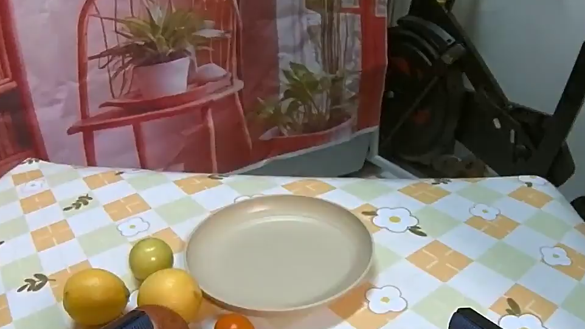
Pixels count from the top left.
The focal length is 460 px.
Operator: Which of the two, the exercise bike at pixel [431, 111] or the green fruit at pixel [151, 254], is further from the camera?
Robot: the exercise bike
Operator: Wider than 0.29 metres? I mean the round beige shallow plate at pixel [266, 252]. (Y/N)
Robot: N
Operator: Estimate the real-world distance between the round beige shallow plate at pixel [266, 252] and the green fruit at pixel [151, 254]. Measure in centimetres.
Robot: approx. 12.6 centimetres
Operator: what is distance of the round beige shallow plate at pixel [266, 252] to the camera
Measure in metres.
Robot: approx. 0.500 metres
